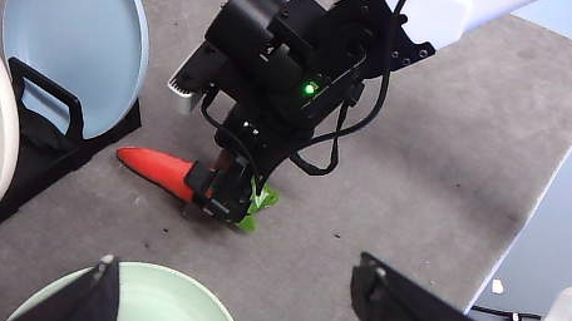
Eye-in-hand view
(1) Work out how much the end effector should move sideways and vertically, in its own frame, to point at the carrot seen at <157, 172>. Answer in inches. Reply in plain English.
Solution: To center the carrot seen at <157, 172> on the tool axis, the gripper moves 3.2 in left and 5.5 in down.
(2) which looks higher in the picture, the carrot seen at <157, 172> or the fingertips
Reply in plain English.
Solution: The carrot seen at <157, 172> is higher in the picture.
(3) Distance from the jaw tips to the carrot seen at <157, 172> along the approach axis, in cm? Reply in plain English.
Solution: The forward offset of the carrot seen at <157, 172> from the gripper's fingertips along the approach axis is 41.2 cm.
